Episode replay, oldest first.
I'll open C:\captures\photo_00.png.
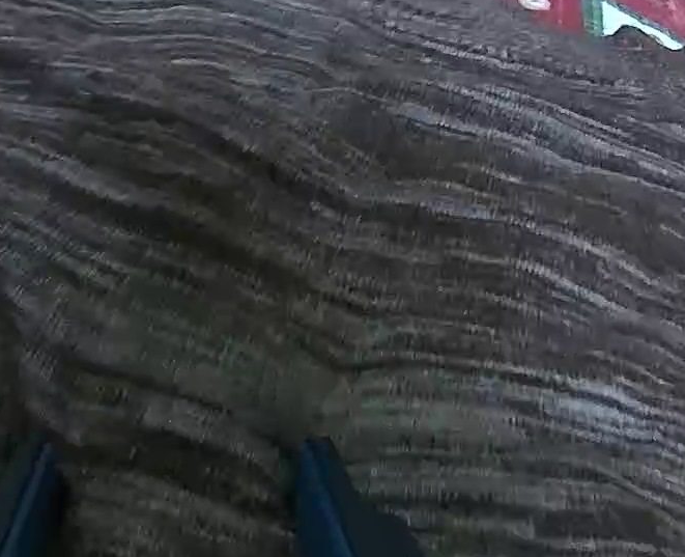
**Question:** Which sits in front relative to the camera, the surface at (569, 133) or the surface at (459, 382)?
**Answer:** The surface at (459, 382)

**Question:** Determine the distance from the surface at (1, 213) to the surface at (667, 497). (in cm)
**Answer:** 17.5 cm

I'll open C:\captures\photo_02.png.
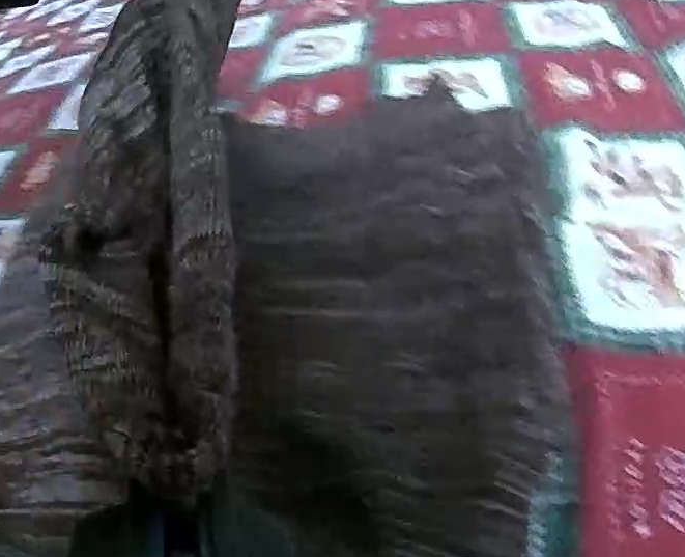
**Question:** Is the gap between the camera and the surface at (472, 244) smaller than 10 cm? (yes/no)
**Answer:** No

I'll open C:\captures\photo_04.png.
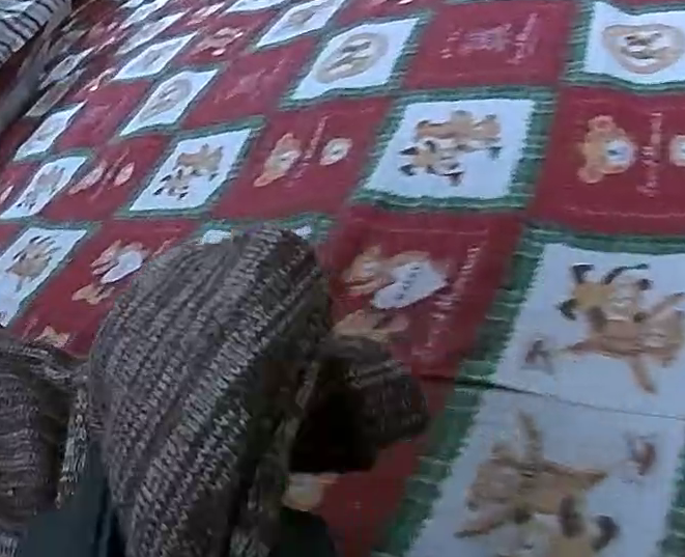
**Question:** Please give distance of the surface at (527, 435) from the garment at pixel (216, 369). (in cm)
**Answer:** 13.7 cm

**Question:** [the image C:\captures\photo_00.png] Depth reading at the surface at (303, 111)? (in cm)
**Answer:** 17.8 cm

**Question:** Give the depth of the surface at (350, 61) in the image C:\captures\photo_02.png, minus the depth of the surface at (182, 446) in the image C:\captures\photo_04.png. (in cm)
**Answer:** 34.5 cm

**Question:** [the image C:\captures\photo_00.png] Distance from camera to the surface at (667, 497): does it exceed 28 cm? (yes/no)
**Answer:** No

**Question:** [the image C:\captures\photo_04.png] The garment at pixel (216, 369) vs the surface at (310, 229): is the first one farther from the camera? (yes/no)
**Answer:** No

